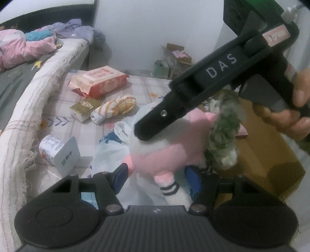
Next, the distance between the white tub @ 60,153 and the gold packet @ 85,106. (Unit: m)
~0.166 metres
Quick one: is the rolled orange-striped cloth @ 114,108 under 0.02 metres wide? Answer yes or no.
No
What distance separates the gold packet @ 85,106 from the camera, in m?
~0.326 metres
How far does the cardboard box @ 271,155 sit from the wipes pack @ 99,81, in m?
~0.578 metres
What's the camera's distance to the rolled orange-striped cloth @ 114,108, in m?
~0.339 metres
